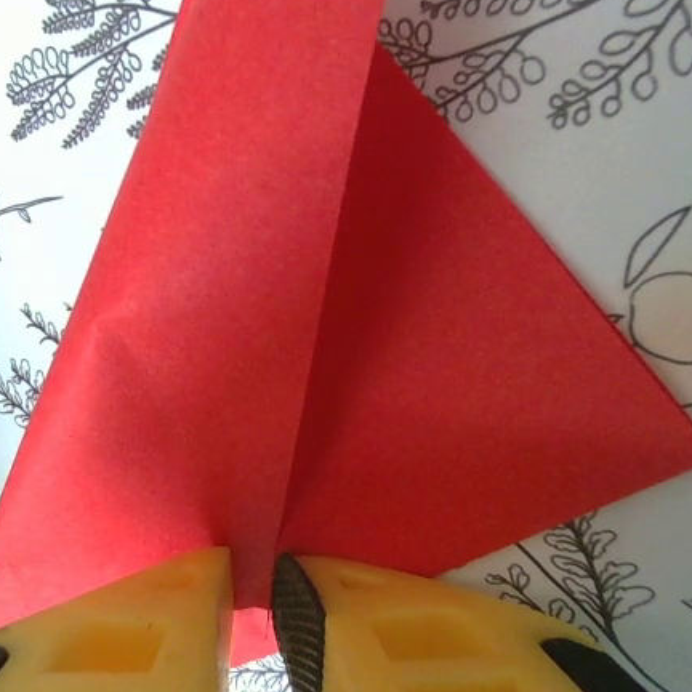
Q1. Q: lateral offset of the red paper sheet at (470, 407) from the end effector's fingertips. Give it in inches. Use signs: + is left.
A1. -0.8

